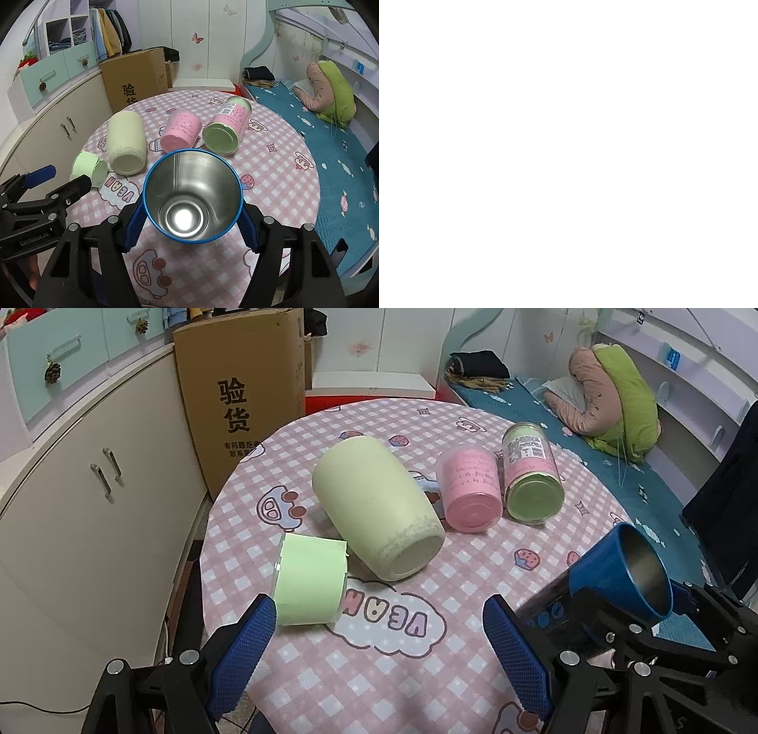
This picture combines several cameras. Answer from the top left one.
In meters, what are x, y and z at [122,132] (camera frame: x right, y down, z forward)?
(-0.110, -0.035, 0.220)

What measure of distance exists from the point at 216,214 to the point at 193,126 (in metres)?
0.173

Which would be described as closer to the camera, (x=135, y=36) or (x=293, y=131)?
(x=293, y=131)

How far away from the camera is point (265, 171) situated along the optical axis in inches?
9.36

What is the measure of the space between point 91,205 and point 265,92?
1.490 meters

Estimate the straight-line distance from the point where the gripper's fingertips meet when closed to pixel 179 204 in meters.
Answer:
0.014

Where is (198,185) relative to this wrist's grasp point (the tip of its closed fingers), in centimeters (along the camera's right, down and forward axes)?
(0.7, -0.8, 0.0)

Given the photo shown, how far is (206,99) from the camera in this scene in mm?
443

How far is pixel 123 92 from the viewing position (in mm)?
988

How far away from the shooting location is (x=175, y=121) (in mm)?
254

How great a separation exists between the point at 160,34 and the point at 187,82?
0.660 meters

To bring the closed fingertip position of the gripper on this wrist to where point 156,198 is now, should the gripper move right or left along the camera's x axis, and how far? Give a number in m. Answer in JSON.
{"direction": "left", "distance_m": 0.028}

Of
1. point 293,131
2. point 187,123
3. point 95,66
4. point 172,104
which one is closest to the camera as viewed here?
point 187,123

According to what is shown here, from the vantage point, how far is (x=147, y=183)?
0.330 ft

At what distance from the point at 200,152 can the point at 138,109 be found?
1.220 ft

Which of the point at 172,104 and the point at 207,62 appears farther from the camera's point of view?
the point at 207,62

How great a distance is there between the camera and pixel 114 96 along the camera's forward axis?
1.016 m

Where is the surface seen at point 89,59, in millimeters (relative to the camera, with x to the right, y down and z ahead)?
(-798, -754, 777)

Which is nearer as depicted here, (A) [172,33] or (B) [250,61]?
(A) [172,33]

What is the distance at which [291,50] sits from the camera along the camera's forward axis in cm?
108.5

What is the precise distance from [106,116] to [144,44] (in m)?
0.946

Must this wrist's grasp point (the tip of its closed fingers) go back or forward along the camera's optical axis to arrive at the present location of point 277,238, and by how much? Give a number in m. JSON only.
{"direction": "back", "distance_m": 0.073}

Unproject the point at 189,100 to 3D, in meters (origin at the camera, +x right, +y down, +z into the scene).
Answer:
(0.001, -0.170, 0.440)

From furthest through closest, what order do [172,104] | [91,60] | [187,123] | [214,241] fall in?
[91,60], [172,104], [187,123], [214,241]

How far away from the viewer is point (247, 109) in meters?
0.284

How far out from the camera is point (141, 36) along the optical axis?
3.825 ft

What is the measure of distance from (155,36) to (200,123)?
1579 mm
